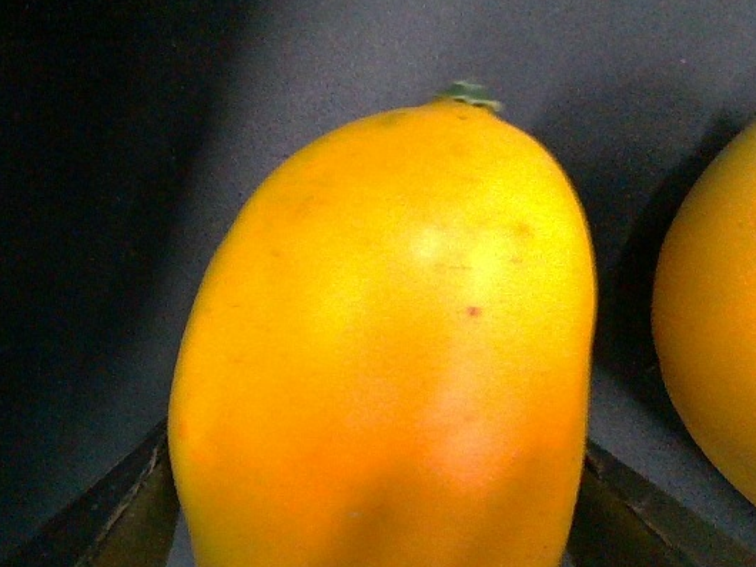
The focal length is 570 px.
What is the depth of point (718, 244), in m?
0.080
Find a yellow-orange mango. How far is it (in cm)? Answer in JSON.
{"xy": [391, 379], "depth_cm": 6.5}
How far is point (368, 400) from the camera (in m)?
0.066
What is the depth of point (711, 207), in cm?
8.3
